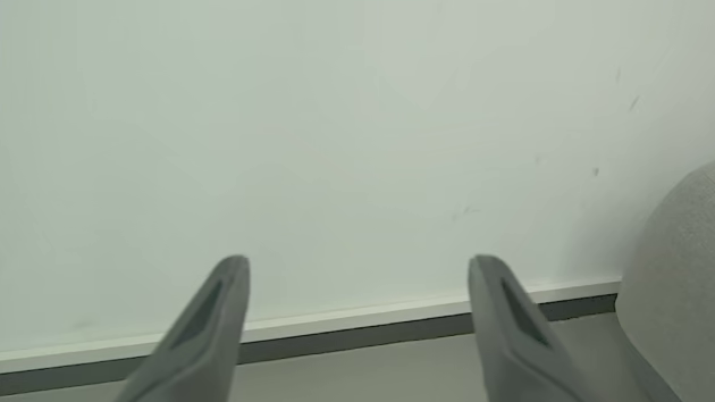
**Question:** Find the real distance, not the image one, between the surface at [565, 97] and the surface at [194, 167]. I need it in meters. Digits only.
**Answer:** 0.450

**Question:** What is the distance between the camera and the surface at [194, 167] (meters)? Digits only.
**Answer:** 0.621

**Question:** Can you tell how far the surface at [331, 254] is from the camera (meters)? Digits only.
**Answer:** 0.708

**Question:** what is distance of the surface at [565, 97] to the camera
I need it in meters. Digits only.
**Answer:** 0.678

**Question:** Give the depth of the surface at [363, 64] relative to the camera. I need it in meters. Digits only.
**Answer:** 0.611

